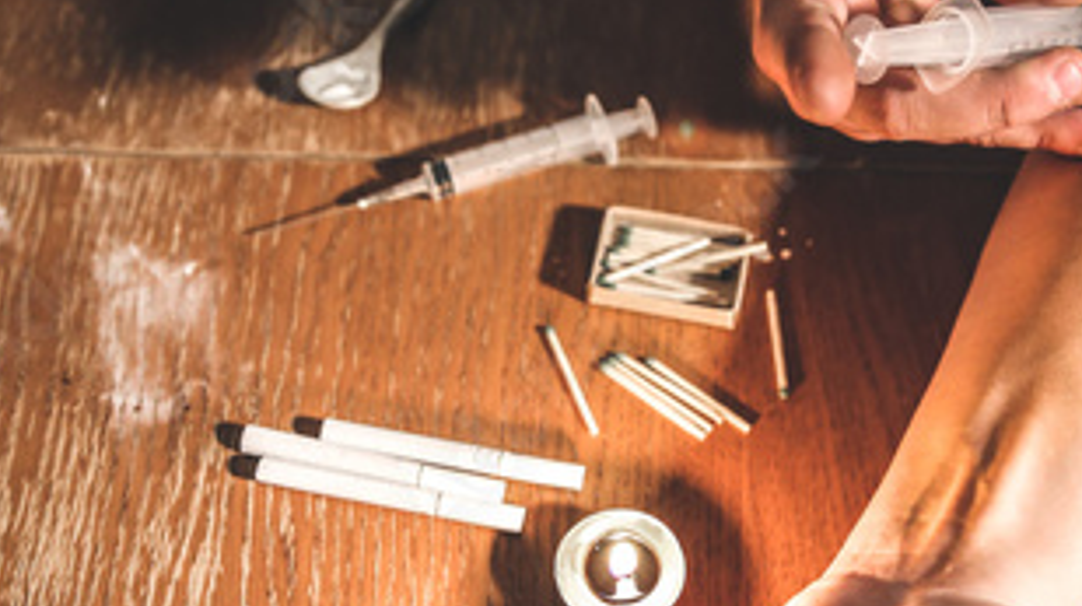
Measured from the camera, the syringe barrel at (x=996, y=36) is 12 inches away.
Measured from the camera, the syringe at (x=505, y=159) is 14 inches away.
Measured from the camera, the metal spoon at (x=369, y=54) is 14 inches away.
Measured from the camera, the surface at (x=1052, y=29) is 12 inches away.
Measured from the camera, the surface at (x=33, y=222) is 14 inches away.
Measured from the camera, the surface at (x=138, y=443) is 12 inches away.
